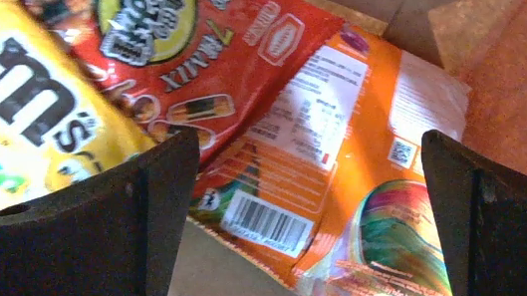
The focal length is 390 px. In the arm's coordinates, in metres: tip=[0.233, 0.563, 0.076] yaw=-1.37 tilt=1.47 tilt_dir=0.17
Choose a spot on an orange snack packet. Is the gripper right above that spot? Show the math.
Orange snack packet: at (318, 194)
Spot straight below the gripper: (290, 158)
Error right in the image ~ 0.013 m
Error up in the image ~ -0.014 m
Image right, in the arm's axes = (cos(yaw), sin(yaw)) = (cos(-1.37), sin(-1.37)) = (0.199, -0.980)
Image up, in the arm's axes = (-sin(yaw), cos(yaw)) = (0.980, 0.199)
Move = error right * image right + error up * image up = 0.013 * (0.199, -0.980) + (-0.014) * (0.980, 0.199) = (-0.011, -0.016) m
Goal = tip + move = (0.233, 0.563) + (-0.011, -0.016) = (0.222, 0.547) m
Length of the move = sqrt((-0.011)**2 + (-0.016)**2) = 0.019 m
Lined up (within 0.02 m)? 0.019 < 0.02, so yes
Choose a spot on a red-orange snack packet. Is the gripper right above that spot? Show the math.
Red-orange snack packet: at (187, 39)
Spot straight below the gripper: (290, 158)
Error right in the image ~ -0.051 m
Error up in the image ~ 0.038 m
Image right, in the arm's axes = (cos(yaw), sin(yaw)) = (cos(-1.37), sin(-1.37)) = (0.199, -0.980)
Image up, in the arm's axes = (-sin(yaw), cos(yaw)) = (0.980, 0.199)
Move = error right * image right + error up * image up = -0.051 * (0.199, -0.980) + 0.038 * (0.980, 0.199) = (0.027, 0.058) m
Goal = tip + move = (0.233, 0.563) + (0.027, 0.058) = (0.260, 0.621) m
Length of the move = sqrt(0.027**2 + 0.058**2) = 0.064 m
Lined up (within 0.02 m)? 0.064 >= 0.02, so no
